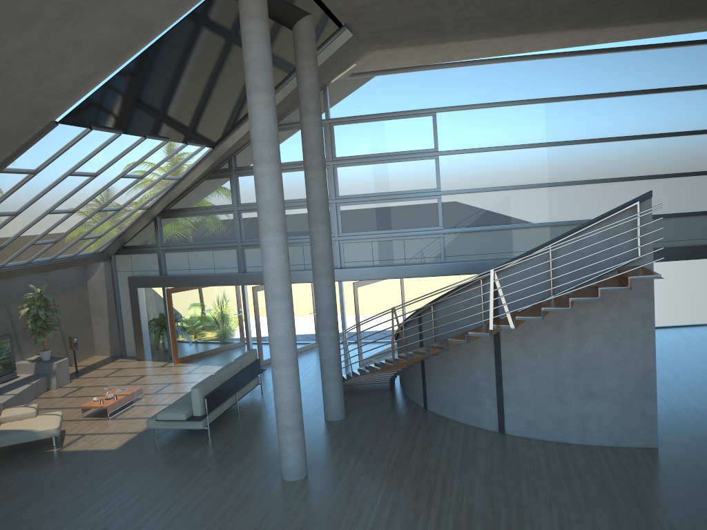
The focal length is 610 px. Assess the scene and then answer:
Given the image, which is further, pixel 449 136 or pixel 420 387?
pixel 449 136

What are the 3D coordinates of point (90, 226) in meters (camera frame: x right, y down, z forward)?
(-5.87, -0.87, 13.67)

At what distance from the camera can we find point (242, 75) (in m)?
10.8

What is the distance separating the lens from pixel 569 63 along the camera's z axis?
13490 mm

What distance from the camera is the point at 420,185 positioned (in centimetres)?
1403

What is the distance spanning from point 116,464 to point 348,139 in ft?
27.6

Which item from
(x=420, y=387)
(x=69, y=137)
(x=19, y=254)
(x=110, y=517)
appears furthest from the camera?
(x=19, y=254)

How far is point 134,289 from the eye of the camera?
640 inches

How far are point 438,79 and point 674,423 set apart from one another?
845cm

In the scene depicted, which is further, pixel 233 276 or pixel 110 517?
pixel 233 276

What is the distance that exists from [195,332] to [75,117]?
27.3 ft

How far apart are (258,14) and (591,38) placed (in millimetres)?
9314

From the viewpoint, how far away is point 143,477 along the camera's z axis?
29.6 ft

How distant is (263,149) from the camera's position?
8077 mm

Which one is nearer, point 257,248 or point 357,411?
point 357,411

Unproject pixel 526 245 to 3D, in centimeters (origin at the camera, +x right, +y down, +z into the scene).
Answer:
(393, -45, 1392)

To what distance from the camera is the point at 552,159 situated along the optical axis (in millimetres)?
13679

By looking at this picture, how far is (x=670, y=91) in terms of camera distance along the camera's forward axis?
1336cm

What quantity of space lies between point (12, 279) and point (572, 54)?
1391 centimetres

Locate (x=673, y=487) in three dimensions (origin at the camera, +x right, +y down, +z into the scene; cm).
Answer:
(395, 275, 755)

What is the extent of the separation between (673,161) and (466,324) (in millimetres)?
7208

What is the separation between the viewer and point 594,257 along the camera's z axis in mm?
8623

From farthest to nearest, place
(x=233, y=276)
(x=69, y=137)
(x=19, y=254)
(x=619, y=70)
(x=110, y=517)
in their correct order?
(x=233, y=276)
(x=619, y=70)
(x=19, y=254)
(x=69, y=137)
(x=110, y=517)
